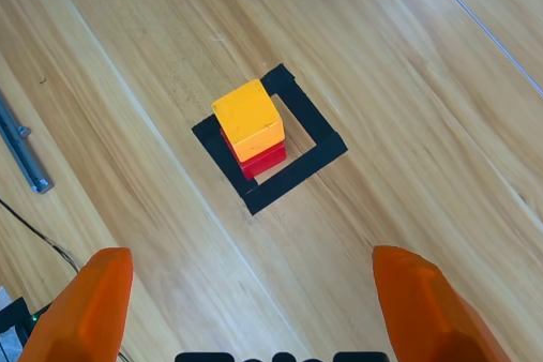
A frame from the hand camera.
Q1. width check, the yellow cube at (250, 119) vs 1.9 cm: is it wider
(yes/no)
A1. Yes.

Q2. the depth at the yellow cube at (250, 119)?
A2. The depth of the yellow cube at (250, 119) is 0.30 m.

